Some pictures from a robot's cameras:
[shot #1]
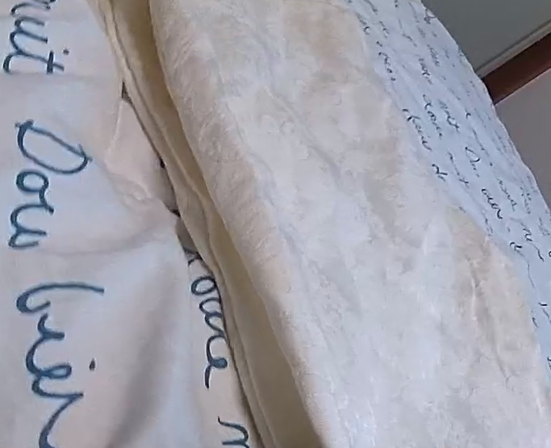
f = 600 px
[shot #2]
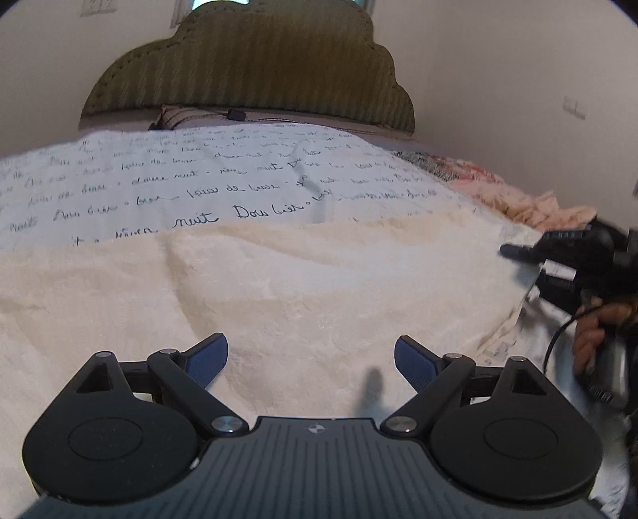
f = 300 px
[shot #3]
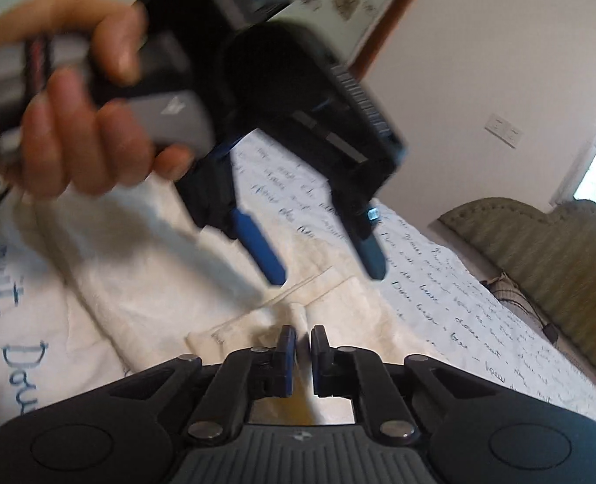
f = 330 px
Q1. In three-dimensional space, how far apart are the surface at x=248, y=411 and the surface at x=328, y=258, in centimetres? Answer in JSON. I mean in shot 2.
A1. {"result_cm": 14.7}

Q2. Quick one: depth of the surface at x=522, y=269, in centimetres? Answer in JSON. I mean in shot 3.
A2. {"result_cm": 119.6}

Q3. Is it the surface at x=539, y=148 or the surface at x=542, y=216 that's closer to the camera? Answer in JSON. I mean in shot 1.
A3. {"result": "surface at x=542, y=216"}

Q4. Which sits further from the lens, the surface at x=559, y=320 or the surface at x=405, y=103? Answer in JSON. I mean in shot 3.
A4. {"result": "surface at x=405, y=103"}

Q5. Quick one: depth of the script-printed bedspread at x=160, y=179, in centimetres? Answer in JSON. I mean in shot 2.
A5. {"result_cm": 31.9}

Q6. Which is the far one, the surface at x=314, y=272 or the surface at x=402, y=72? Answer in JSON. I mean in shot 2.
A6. {"result": "surface at x=402, y=72"}

